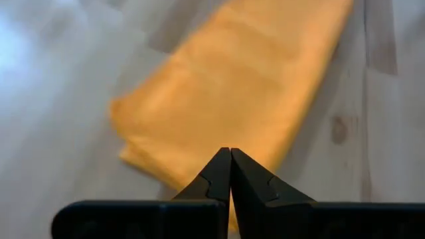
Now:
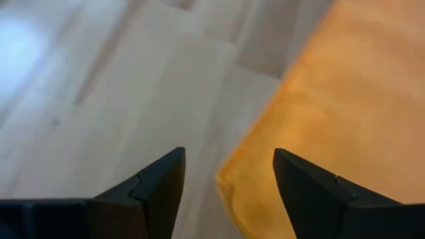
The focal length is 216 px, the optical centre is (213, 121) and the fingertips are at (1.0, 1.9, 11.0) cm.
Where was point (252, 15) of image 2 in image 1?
[163, 14]
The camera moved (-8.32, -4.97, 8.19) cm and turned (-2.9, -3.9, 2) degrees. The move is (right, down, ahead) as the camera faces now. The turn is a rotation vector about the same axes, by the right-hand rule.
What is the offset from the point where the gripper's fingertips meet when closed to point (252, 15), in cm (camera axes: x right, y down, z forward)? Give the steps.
Match in image 1: (163, 14)
Lens distortion: small
Without the rotation = (163, 14) rotated by (2.9, 3.9, -2) degrees = (173, 3)
Disparity in x = 173 − 252 = -79 px
Pixels from centre = 173 − 213 = -40 px
Depth = (focal length × move right − pixels from centre × move ahead) / disparity = (216 × (-8.32) − (-40) × 8.19) / (-79) = (-1797.12 − (-327.6)) / (-79) = -1469.52 / (-79) = 18.6 cm
Right of the camera = (x − centre x) × depth / focal length = (252 − 213) × 18.6 / 216 = 3.4 cm
Down from the camera = (y − centre y) × depth / focal length = (15 − 121) × 18.6 / 216 = -9.1 cm
Offset = (right, down, depth) − fingertips = (3.4, -9.1, 18.6) − (1.0, 1.9, 11.0) = (2.4, -11.0, 7.6) cm
Between the fingers? no
